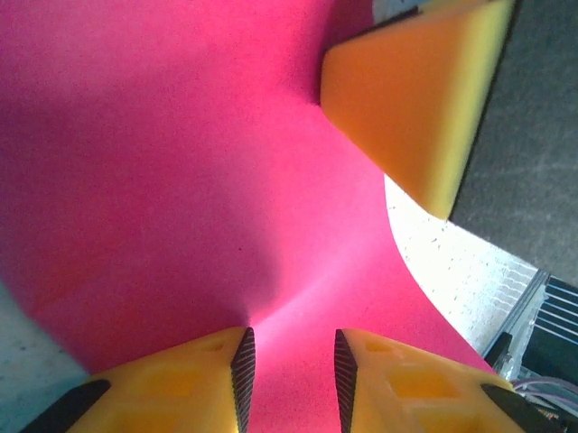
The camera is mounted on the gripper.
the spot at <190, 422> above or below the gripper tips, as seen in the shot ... below
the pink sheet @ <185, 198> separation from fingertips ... 1.9 inches
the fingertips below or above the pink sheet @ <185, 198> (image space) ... below
